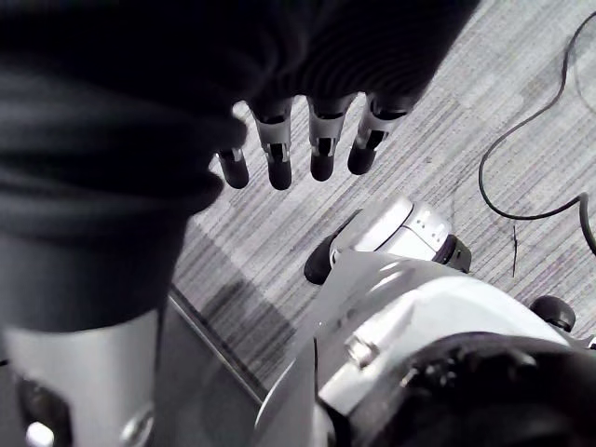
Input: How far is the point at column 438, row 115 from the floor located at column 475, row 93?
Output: 8.0cm
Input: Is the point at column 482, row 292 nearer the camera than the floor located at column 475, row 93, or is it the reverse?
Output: the point at column 482, row 292
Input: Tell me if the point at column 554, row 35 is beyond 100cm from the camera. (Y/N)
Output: N
